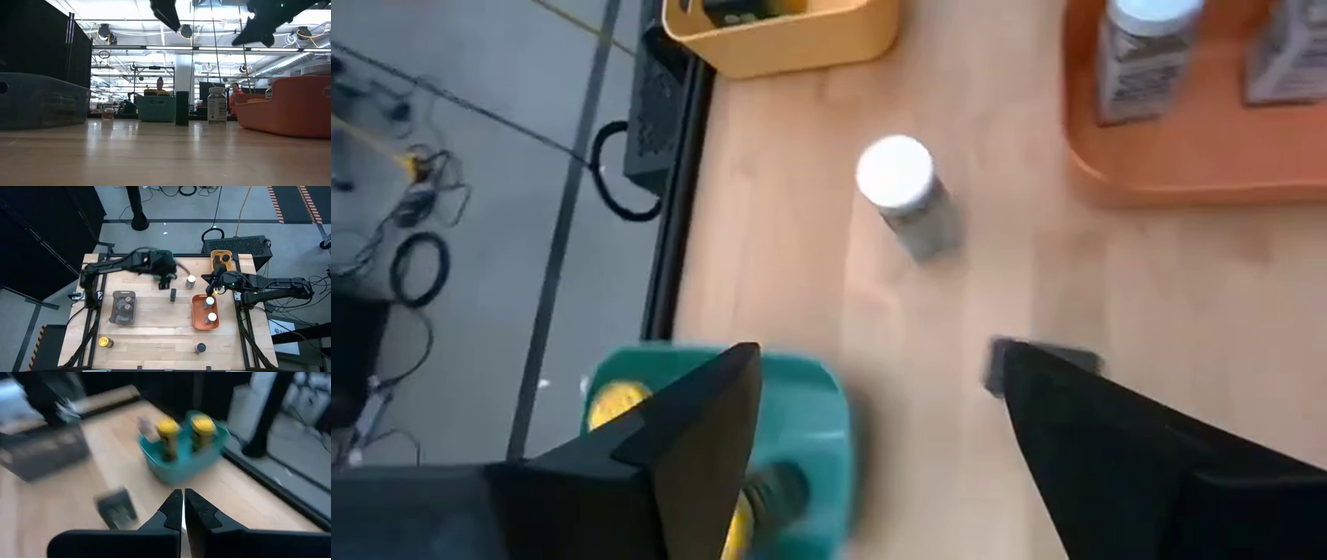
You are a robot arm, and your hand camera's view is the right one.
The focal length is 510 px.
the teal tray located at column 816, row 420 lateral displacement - left: 1 inch
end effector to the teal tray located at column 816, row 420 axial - 9 inches
